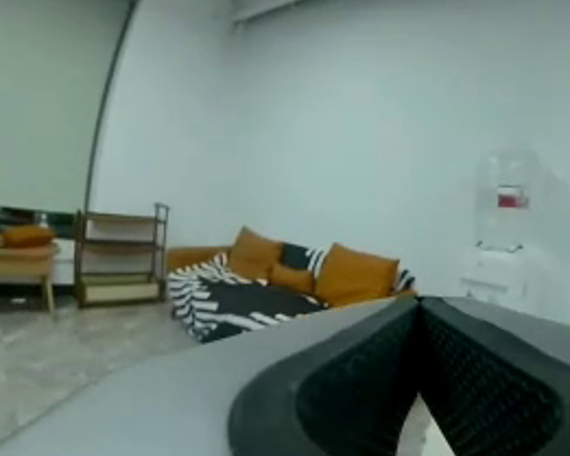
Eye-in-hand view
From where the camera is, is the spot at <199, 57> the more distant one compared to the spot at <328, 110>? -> Yes
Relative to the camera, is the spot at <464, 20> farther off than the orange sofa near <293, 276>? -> No
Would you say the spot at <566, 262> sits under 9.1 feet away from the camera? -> Yes
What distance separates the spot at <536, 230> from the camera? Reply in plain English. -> Somewhere near 4.1 feet.
